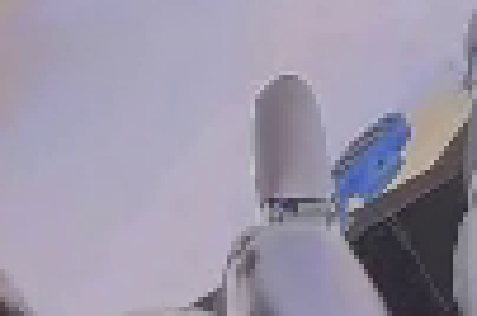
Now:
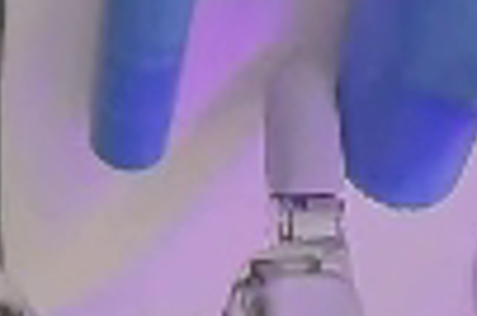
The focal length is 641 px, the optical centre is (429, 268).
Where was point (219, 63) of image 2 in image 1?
out of view
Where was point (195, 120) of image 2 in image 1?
out of view
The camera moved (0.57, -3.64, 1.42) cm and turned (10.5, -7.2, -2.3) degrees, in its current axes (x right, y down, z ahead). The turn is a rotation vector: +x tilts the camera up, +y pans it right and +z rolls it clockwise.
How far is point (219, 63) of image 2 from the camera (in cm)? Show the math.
Match in image 1: out of view, so can't triangulate
Depth by eye ≈ 11.8 cm
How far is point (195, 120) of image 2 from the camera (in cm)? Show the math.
Match in image 1: out of view, so can't triangulate
Depth by eye ≈ 12.5 cm
